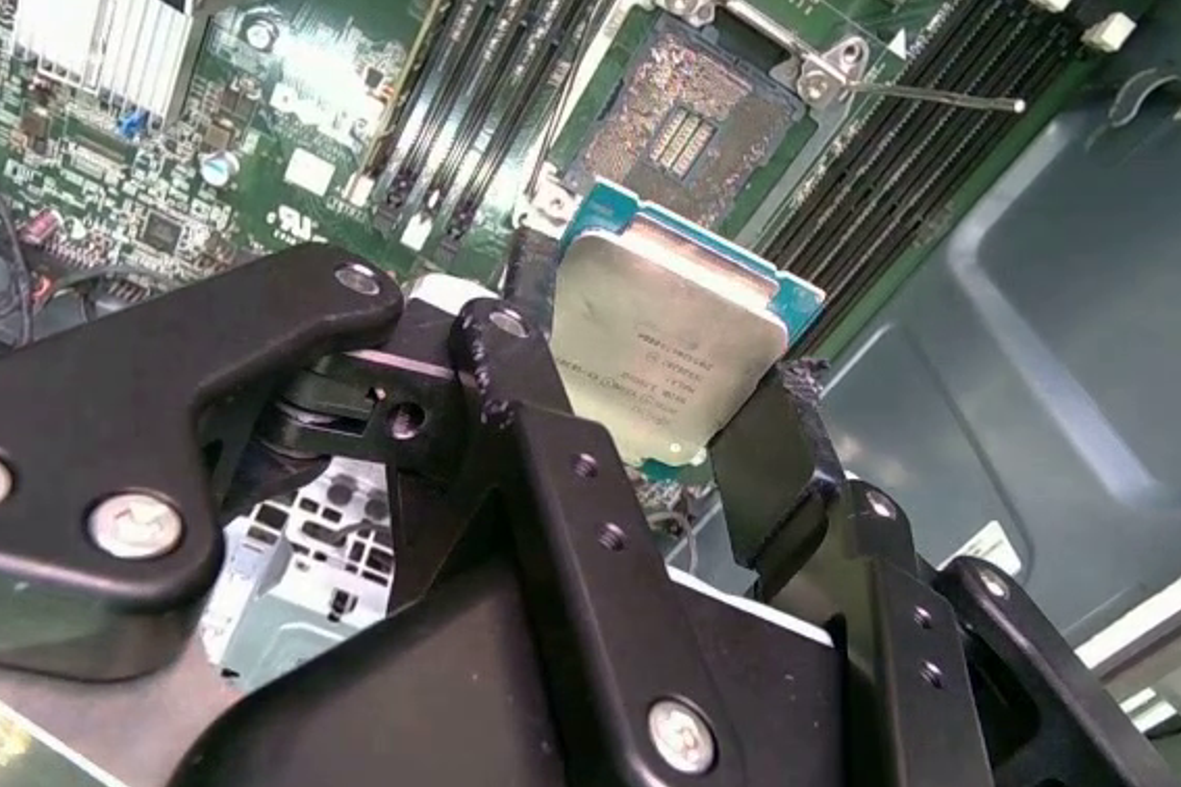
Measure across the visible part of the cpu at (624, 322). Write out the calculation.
Real size ≈ 4.0 cm
Endpoints: (554, 285), (751, 390)
Size in the image = sqrt((751 - 554)^2 + (390 - 285)^2) = 223 px
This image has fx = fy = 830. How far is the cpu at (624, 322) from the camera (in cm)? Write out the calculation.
Depth = focal length * real size / size in the image = 830 * 4.0 / 223 = 14.9 cm
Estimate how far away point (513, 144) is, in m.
0.25
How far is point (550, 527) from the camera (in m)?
0.08
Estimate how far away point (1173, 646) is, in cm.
15.0
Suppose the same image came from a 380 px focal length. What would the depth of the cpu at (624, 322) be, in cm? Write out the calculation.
Depth = focal length * real size / size in the image = 380 * 4.0 / 223 = 6.8 cm
